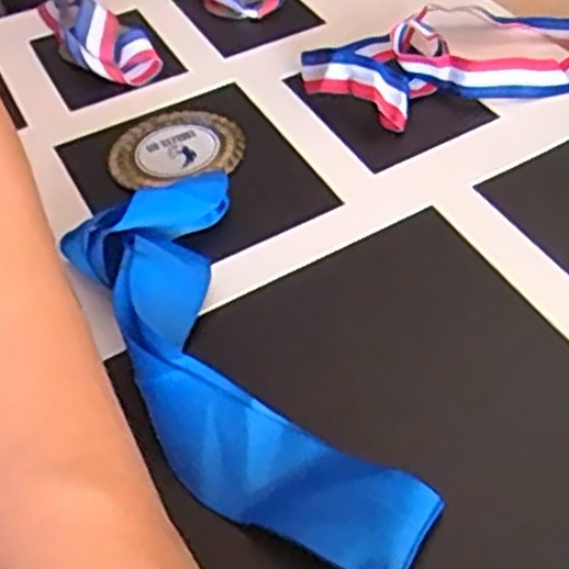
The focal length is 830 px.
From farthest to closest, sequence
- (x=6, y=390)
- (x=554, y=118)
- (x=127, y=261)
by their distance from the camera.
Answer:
(x=554, y=118)
(x=127, y=261)
(x=6, y=390)

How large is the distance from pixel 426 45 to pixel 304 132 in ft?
0.334

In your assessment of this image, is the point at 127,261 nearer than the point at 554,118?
Yes

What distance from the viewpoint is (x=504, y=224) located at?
412 millimetres

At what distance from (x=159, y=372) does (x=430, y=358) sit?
6.72 inches

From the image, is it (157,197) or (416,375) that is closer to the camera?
(157,197)

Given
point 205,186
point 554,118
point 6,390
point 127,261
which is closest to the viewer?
point 6,390

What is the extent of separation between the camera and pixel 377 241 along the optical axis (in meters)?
0.465

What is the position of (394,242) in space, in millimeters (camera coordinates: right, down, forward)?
(62, -24, 460)

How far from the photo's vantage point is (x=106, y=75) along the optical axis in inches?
21.09

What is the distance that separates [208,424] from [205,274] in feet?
0.300

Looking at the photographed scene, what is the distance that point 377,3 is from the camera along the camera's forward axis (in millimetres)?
557

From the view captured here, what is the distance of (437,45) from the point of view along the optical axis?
0.508 m

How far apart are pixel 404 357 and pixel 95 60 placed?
269 millimetres

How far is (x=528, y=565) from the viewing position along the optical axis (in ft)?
1.354

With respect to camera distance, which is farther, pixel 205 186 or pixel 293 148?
pixel 293 148

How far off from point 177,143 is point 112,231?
0.112 metres

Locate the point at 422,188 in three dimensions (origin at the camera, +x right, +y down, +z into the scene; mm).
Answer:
(75, -52, 442)

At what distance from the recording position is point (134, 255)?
0.377 metres

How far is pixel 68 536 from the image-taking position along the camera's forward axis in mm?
256

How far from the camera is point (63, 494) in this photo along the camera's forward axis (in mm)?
261

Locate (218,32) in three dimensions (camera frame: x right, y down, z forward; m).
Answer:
(-0.045, -0.177, 0.584)

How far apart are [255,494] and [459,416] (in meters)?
0.159
